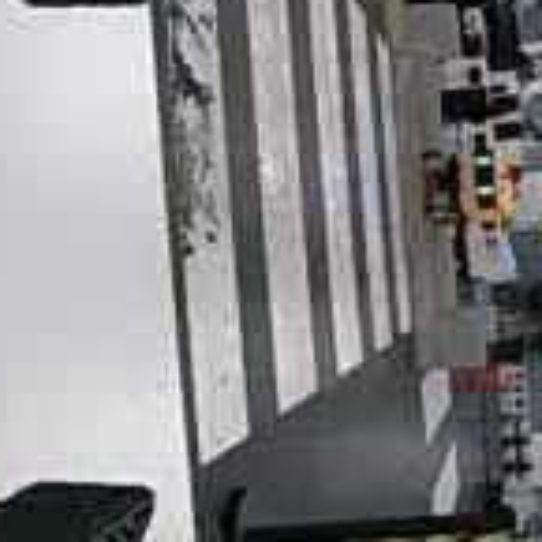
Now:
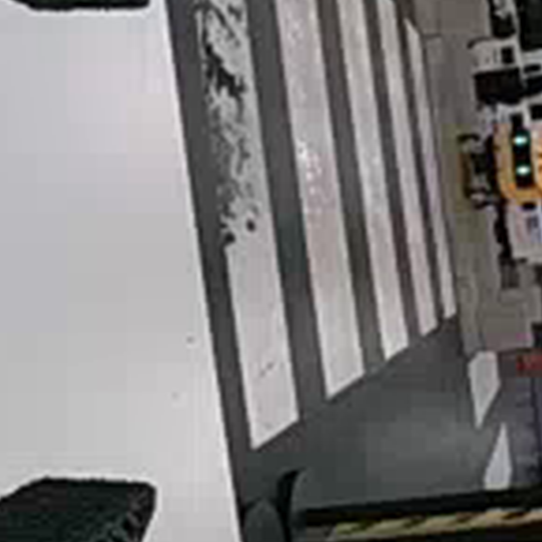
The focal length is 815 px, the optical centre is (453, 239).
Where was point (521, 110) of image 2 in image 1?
[485, 129]
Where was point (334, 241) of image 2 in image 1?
[294, 255]
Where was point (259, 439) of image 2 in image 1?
[209, 454]
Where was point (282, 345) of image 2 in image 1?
[235, 360]
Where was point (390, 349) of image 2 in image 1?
[344, 365]
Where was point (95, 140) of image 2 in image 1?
[75, 185]
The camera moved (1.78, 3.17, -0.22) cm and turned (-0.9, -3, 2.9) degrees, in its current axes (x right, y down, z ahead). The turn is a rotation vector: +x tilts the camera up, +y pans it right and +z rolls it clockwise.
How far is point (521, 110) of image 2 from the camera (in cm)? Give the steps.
Same point in image 1: (485, 129)
Lens distortion: small
With the camera's turn undone = (485, 129) rotated by (0.9, 3, -2.9) degrees = (522, 113)
Disparity in y = 113 − 110 = 3 px, too small to triangulate
Estimated depth ≈ 913.0 cm
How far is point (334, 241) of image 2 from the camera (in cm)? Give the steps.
Same point in image 1: (294, 255)
Lens distortion: small
With the camera's turn undone = (294, 255) rotated by (0.9, 3, -2.9) degrees = (339, 249)
Disparity in y = 249 − 241 = 8 px, too small to triangulate
Estimated depth ≈ 346.9 cm
